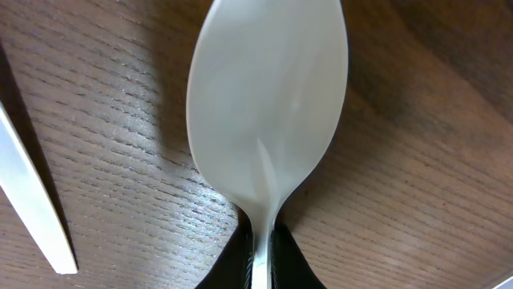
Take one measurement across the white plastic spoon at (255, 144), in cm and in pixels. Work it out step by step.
Real span ≈ 4.0 cm
Edge pixels: (190, 144), (328, 144)
Span in pixels = 328 - 190 = 138 px
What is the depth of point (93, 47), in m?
0.06
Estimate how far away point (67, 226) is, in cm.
9.1
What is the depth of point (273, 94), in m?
0.07
